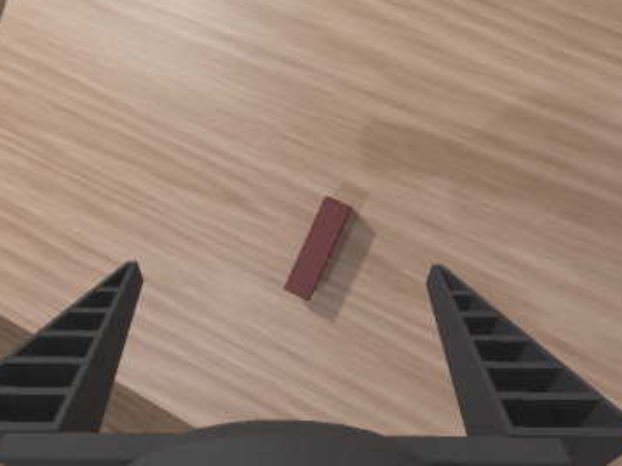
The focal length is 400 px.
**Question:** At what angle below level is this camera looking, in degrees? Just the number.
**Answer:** 81

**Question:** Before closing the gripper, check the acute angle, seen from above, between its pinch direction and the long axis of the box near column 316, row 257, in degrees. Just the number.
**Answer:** 67

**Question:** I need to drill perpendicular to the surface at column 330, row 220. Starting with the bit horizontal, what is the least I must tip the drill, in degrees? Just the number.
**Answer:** 89

